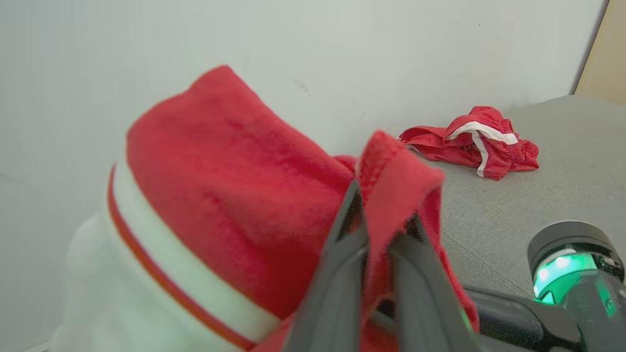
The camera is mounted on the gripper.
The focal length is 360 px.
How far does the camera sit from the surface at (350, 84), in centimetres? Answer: That's 73.9 cm.
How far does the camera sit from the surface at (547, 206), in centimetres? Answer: That's 49.1 cm.
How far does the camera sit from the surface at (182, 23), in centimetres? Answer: That's 52.2 cm.
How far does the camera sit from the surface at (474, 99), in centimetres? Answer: That's 103.6 cm.
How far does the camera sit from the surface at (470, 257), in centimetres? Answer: That's 45.8 cm.
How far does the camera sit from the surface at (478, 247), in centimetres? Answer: That's 46.0 cm.
